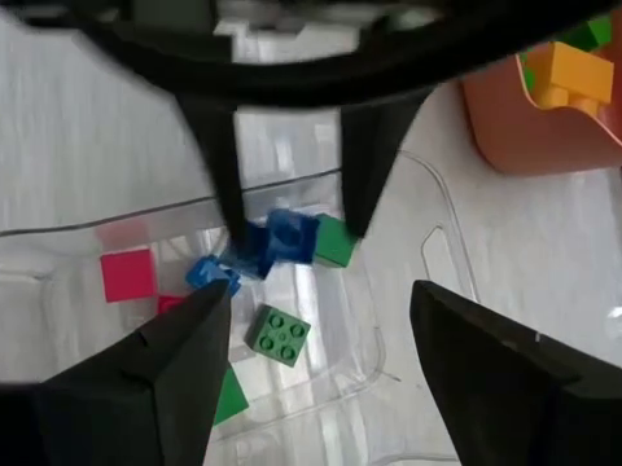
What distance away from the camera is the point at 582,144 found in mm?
294

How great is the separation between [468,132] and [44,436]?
400mm

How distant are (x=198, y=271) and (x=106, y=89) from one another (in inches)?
5.89

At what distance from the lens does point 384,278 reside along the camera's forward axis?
344mm

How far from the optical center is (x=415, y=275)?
0.35 m

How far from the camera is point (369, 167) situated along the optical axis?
18.2 centimetres

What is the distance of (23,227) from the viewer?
26.5 cm

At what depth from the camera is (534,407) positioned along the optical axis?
6.5 centimetres

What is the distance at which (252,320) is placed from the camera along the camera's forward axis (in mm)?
306

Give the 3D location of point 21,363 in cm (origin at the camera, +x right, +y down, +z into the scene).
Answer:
(-18.8, 8.5, 25.7)

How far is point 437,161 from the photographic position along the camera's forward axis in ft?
1.22

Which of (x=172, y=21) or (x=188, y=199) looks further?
(x=188, y=199)

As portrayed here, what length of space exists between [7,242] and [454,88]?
375 millimetres

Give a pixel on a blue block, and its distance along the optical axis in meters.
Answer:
(281, 241), 0.291 meters

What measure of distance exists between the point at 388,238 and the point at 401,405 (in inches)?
5.23

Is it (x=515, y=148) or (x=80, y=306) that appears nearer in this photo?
(x=80, y=306)

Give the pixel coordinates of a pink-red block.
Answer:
(127, 275)

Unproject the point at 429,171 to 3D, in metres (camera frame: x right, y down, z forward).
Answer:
(0.100, -0.053, 0.368)

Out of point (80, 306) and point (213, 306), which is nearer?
point (213, 306)
